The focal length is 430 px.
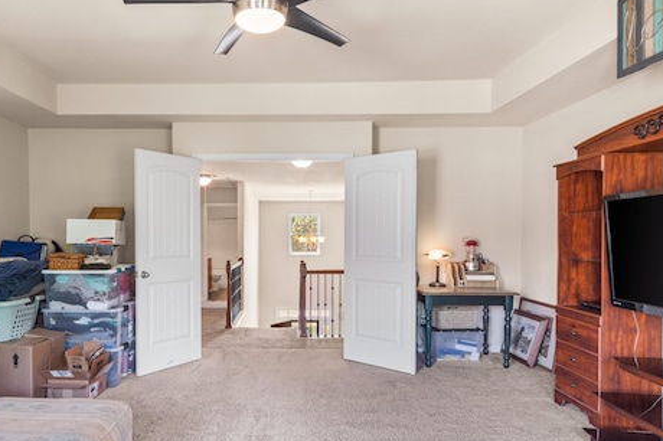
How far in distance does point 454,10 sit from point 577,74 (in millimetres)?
1072

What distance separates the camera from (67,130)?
14.4 feet

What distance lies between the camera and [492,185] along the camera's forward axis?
4.83 meters

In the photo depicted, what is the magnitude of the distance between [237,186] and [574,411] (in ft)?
24.0

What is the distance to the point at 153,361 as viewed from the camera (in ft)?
12.2

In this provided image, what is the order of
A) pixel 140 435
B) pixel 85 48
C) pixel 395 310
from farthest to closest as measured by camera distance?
pixel 395 310 > pixel 85 48 > pixel 140 435

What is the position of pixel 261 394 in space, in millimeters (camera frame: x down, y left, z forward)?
(1355, 552, 3301)

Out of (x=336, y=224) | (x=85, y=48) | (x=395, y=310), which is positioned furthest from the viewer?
(x=336, y=224)

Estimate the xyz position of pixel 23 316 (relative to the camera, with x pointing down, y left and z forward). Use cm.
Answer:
(72, 230, 299)

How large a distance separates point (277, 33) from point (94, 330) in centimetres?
277

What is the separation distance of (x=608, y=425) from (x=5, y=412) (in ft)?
11.2

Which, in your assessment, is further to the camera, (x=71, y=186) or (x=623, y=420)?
(x=71, y=186)

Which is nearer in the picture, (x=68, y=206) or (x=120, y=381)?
(x=120, y=381)

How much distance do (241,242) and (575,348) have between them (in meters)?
6.57

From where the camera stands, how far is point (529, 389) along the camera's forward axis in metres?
3.64

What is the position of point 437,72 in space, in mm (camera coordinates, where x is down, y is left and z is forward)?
(-1286, -903, 3968)

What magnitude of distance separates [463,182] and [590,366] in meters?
2.30

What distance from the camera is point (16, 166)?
4.09 m

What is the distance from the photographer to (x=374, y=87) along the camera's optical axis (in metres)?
4.13

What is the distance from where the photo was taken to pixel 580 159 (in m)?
3.13

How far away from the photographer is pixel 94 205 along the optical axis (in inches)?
174

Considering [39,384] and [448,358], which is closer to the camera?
[39,384]

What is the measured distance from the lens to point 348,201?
435 cm
